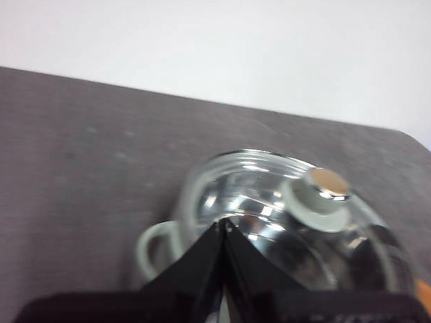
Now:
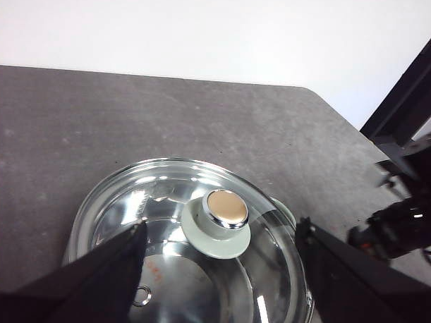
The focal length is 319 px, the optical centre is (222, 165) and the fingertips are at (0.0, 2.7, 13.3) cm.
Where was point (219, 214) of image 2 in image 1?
[321, 185]
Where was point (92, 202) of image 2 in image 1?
[201, 172]
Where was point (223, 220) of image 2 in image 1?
[325, 191]
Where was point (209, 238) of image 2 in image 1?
[309, 211]
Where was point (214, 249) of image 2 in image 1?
[313, 220]
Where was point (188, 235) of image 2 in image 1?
[290, 205]
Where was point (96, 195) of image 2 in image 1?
[205, 168]
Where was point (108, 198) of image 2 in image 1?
[217, 172]
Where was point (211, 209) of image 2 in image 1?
[314, 180]
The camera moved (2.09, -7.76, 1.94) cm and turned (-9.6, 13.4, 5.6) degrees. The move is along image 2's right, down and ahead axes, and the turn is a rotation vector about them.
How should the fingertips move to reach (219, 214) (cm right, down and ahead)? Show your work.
Match in image 1: (321, 185)
Lens distortion: small
Without the rotation = (321, 185) rotated by (9.6, -13.4, -5.6) degrees = (243, 126)
Parallax in y = 126 - 214 = -88 px
Pixels from centre = 126 - 165 = -39 px
Depth = (focal length × move down - pixels from centre × move ahead) / parallax = (319 × (-7.76) - (-39) × 1.94) / (-88) = (-2475.44 - (-75.66)) / (-88) = -2399.78 / (-88) = 27.3 cm
Right of the camera = (x - centre x) × depth / focal length = (219 - 222) × 27.3 / 319 = -0.3 cm
Down from the camera = (y - centre y) × depth / focal length = (214 - 165) × 27.3 / 319 = 4.2 cm
From the fingertips = (right, down, depth) - fingertips = (-0.3, 4.2, 27.3) - (0.0, 2.7, 13.3) = (-0.3, 1.5, 14.0) cm
Is that point where the fingertips would close? no
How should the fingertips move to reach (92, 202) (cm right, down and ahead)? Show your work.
Match in image 1: (201, 172)
Lens distortion: small
Without the rotation = (201, 172) rotated by (9.6, -13.4, -5.6) degrees = (121, 123)
Parallax in y = 123 - 202 = -79 px
Pixels from centre = 123 - 165 = -42 px
Depth = (focal length × move down - pixels from centre × move ahead) / parallax = (319 × (-7.76) - (-42) × 1.94) / (-79) = (-2475.44 - (-81.48)) / (-79) = -2393.96 / (-79) = 30.3 cm
Right of the camera = (x - centre x) × depth / focal length = (92 - 222) × 30.3 / 319 = -12.3 cm
Down from the camera = (y - centre y) × depth / focal length = (202 - 165) × 30.3 / 319 = 3.5 cm
From the fingertips = (right, down, depth) - fingertips = (-12.3, 3.5, 30.3) - (0.0, 2.7, 13.3) = (-12.3, 0.8, 17.0) cm
Is that point where the fingertips would close? no
